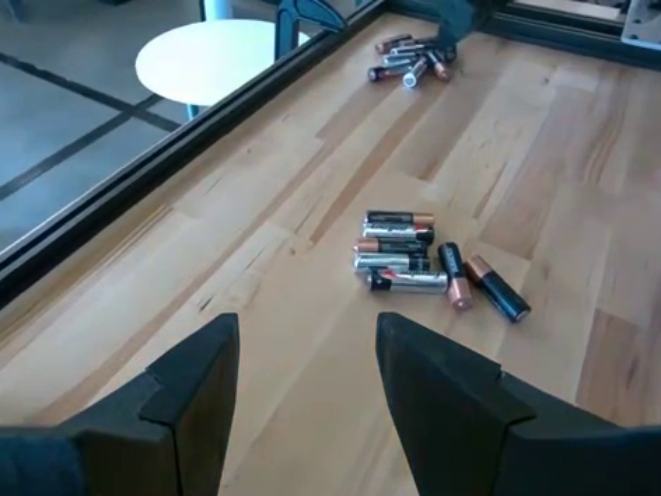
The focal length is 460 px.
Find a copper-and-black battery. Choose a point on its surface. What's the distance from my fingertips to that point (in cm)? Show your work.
Where the fingertips would meet: pixel (315, 335), depth ≈ 11.0 cm
Copper-and-black battery: pixel (504, 299), depth ≈ 28.0 cm
Forward = object depth − fingertip depth = 28.0 − 11.0 = 17.0 cm
Right of the fingertips ≈ 13.4 cm
Down from the fingertips ≈ 0.8 cm
Distance = √(forward² + right² + down²) = √(17.0² + 13.4² + 0.8²) = 21.7 cm
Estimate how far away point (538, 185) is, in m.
0.37
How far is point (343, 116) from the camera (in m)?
0.44
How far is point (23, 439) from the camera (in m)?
0.03
